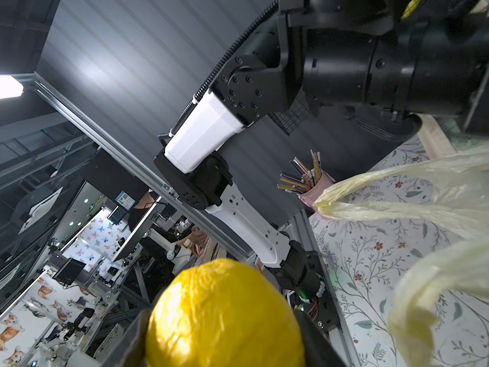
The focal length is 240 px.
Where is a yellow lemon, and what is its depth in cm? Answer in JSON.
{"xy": [224, 342], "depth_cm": 6.6}
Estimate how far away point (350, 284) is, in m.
0.507
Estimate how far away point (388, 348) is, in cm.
38.2
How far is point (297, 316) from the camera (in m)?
0.088
